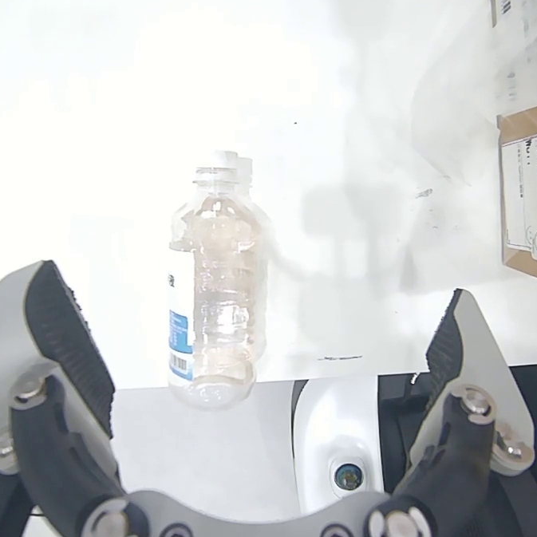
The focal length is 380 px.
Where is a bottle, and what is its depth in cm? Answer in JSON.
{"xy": [215, 271], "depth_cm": 26.8}
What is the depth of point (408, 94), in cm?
27.4
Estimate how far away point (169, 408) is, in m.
1.042
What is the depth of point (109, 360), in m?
0.332
